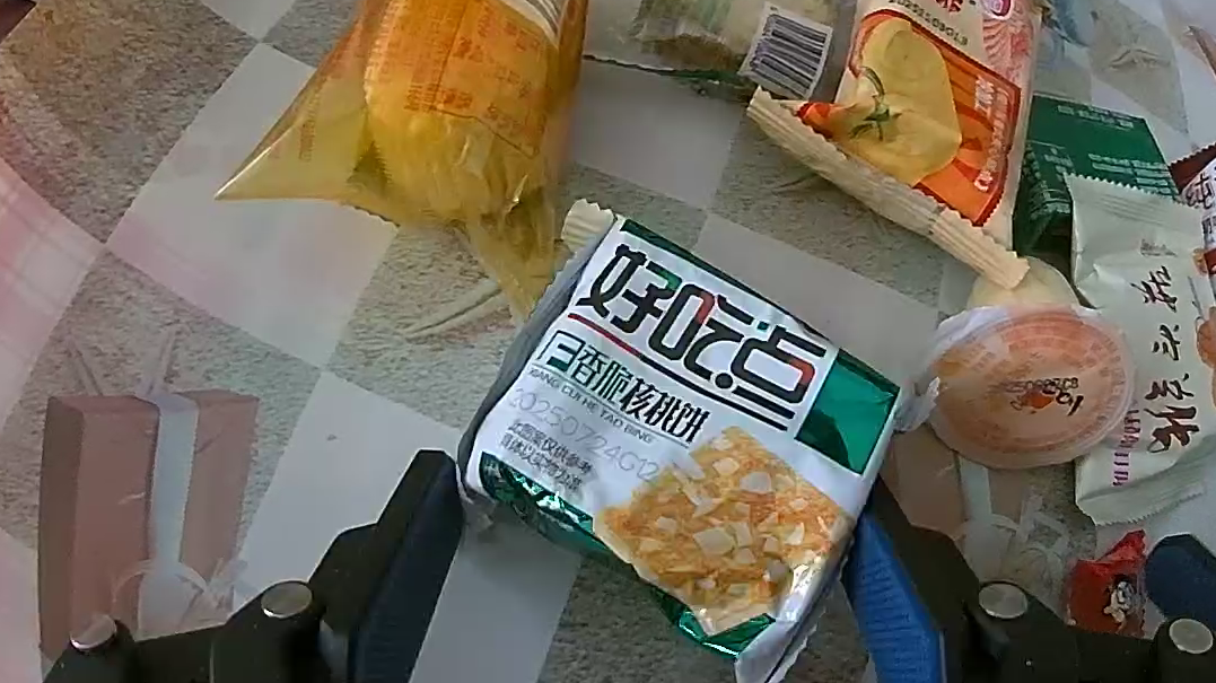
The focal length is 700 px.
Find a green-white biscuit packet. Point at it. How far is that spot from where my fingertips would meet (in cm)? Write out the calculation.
Where the fingertips would meet: pixel (636, 469), depth ≈ 13.1 cm
Green-white biscuit packet: pixel (681, 416), depth ≈ 10.6 cm
Ahead = object depth - fingertip depth = 10.6 - 13.1 = -2.5 cm
Right of the fingertips ≈ 0.7 cm
Down from the fingertips ≈ -1.5 cm
Total distance = sqrt(ahead^2 + right^2 + down^2) = sqrt((-2.5)^2 + 0.7^2 + (-1.5)^2) = 3.0 cm
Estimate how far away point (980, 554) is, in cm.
13.5
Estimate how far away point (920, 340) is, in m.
0.15
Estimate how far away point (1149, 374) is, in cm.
13.8
